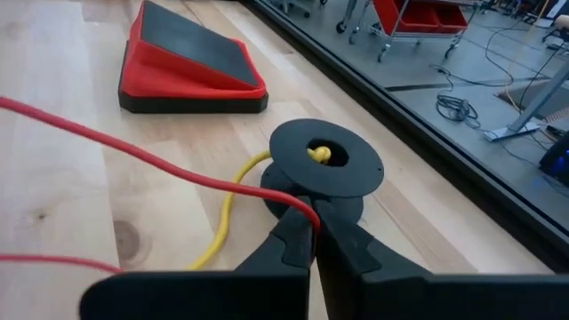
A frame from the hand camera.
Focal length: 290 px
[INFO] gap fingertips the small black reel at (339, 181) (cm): 4.4
